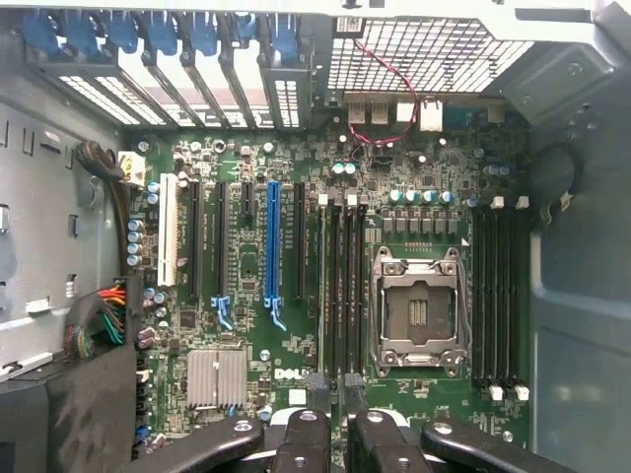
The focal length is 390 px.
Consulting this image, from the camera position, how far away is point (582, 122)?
25.0cm

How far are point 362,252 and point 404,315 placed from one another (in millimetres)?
60

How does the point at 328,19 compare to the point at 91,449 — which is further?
the point at 91,449

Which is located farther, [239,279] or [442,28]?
[239,279]

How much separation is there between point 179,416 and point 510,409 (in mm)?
264

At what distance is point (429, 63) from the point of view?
0.238 metres

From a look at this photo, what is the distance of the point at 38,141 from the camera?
216 mm

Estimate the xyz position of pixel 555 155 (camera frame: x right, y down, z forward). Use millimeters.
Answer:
(176, -63, 280)

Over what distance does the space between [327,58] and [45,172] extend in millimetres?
178

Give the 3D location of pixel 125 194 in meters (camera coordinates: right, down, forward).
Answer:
(-0.147, -0.036, 0.300)

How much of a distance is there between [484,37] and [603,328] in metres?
0.187

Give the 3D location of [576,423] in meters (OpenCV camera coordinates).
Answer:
(0.177, 0.123, 0.259)

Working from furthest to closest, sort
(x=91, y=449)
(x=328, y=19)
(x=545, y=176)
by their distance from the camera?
(x=545, y=176)
(x=91, y=449)
(x=328, y=19)

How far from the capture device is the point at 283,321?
30.9 cm

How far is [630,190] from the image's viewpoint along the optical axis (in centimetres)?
22.0

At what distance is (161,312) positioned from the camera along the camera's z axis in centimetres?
30.5

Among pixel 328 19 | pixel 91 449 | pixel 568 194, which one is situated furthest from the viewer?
pixel 568 194

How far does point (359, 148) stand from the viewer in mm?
301

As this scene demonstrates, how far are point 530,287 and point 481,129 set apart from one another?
0.134 meters

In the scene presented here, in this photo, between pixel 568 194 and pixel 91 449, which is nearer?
pixel 91 449

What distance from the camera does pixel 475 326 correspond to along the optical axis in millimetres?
307

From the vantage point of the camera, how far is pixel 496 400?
1.018ft

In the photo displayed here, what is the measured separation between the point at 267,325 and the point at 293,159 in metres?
0.135
